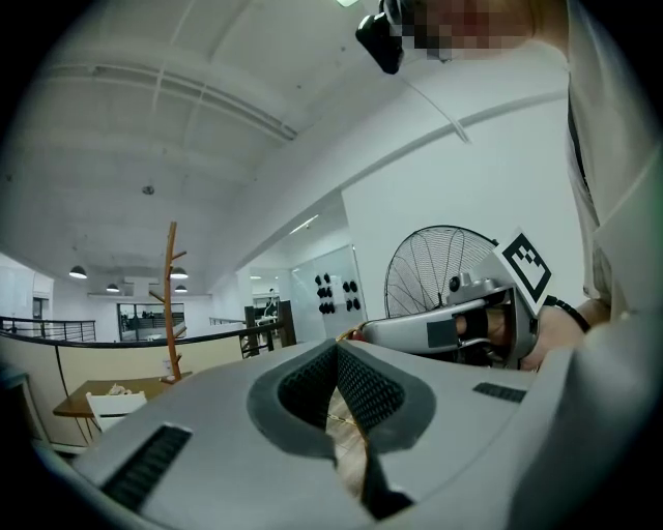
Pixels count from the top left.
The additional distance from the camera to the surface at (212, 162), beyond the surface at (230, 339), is 0.7 m.
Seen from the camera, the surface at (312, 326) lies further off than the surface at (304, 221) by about 2.6 m.
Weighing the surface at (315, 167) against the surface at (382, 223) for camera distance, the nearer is the surface at (382, 223).
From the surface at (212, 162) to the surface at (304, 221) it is 2.1 m.
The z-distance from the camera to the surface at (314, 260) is 4.5 m.
